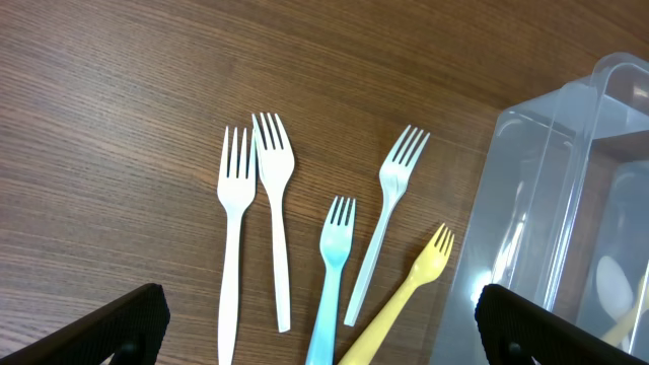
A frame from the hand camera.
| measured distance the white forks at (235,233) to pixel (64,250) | 11.2 centimetres |
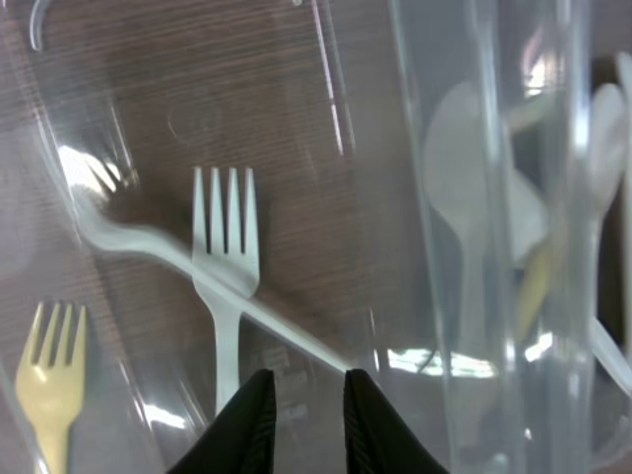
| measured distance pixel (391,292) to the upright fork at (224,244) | 8.0 centimetres |
